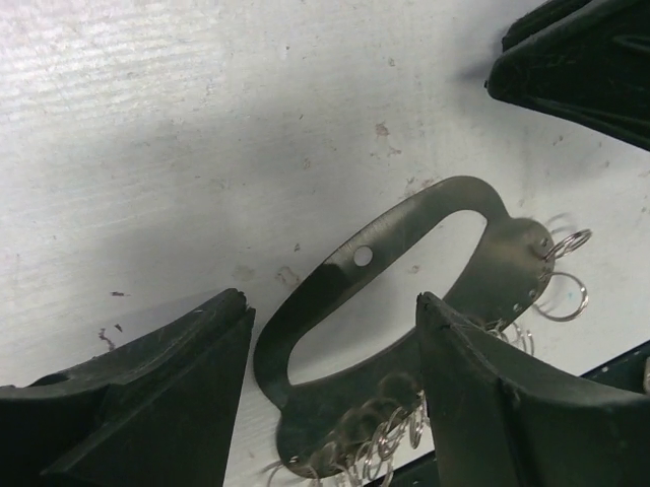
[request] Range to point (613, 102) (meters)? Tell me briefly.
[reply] Measured from the camera, point (613, 102) is 0.121 meters away.
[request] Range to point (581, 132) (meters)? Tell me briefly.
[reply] Measured from the camera, point (581, 132) is 0.188 meters away.
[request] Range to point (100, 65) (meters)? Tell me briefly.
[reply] Measured from the camera, point (100, 65) is 0.126 meters away.
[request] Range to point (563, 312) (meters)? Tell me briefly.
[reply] Measured from the camera, point (563, 312) is 0.213 meters away.
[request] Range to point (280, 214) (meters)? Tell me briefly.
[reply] Measured from the camera, point (280, 214) is 0.153 meters away.
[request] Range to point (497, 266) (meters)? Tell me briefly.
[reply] Measured from the camera, point (497, 266) is 0.191 meters away.
